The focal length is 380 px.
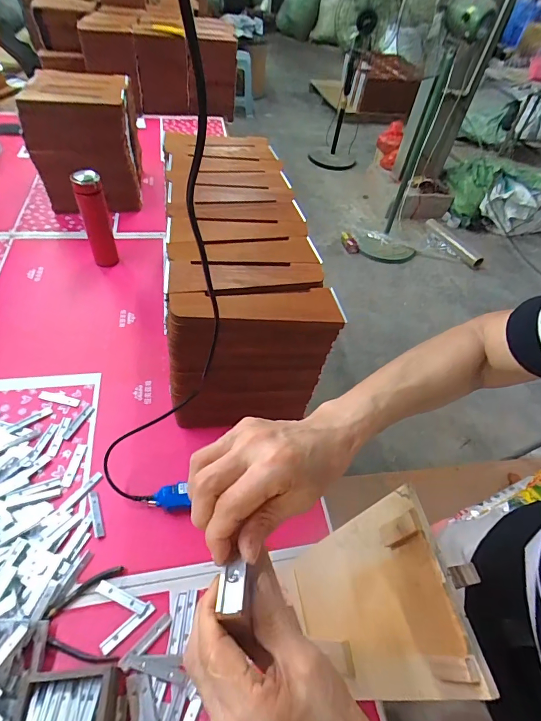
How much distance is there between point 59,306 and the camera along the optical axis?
3.098 feet

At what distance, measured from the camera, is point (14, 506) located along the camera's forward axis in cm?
62.5

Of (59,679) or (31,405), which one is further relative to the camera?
(31,405)

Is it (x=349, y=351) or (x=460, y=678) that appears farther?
(x=349, y=351)

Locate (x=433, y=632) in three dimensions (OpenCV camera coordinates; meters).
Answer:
(0.123, 0.206, 0.290)

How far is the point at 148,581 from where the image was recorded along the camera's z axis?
58.9 cm

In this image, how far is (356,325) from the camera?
2.084 metres

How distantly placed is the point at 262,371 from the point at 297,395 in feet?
0.326

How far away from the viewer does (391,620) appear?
0.335 metres

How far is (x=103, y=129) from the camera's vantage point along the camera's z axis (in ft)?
3.361

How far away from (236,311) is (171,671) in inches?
19.56

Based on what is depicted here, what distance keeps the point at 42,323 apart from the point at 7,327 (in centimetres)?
7.7

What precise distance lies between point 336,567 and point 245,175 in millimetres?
759

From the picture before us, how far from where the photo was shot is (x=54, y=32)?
5.958ft

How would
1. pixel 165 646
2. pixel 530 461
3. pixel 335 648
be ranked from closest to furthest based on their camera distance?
pixel 335 648, pixel 165 646, pixel 530 461

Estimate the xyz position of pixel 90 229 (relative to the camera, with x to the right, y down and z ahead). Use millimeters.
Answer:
(-463, -336, 985)

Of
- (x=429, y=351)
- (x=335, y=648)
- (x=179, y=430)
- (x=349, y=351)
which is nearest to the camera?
(x=429, y=351)

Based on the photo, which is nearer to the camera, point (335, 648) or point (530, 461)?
point (335, 648)

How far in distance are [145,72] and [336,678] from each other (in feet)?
7.017

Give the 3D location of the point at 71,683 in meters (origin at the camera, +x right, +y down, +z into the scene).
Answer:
(-0.244, 0.396, 0.470)

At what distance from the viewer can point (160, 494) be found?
2.118 feet

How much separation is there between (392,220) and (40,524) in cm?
269.6

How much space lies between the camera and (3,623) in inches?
19.80
